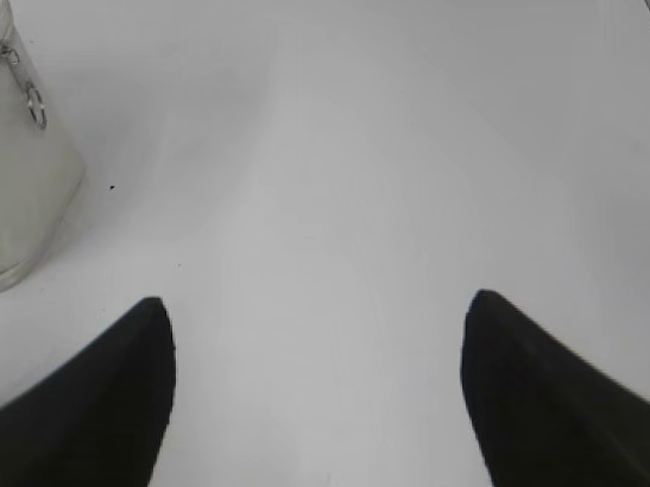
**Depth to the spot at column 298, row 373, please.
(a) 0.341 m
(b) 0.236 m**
(a) 0.341 m

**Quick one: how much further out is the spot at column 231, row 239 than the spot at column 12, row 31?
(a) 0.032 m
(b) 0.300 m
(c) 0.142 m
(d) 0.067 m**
(d) 0.067 m

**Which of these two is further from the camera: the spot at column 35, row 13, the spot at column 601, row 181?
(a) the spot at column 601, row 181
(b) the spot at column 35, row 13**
(b) the spot at column 35, row 13

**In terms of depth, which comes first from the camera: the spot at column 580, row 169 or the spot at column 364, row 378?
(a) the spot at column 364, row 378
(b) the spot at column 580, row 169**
(a) the spot at column 364, row 378

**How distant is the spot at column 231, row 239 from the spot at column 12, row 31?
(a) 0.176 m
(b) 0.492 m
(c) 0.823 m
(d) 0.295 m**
(a) 0.176 m

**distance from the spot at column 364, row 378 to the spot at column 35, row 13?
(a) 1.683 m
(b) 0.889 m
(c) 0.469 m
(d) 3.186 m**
(c) 0.469 m

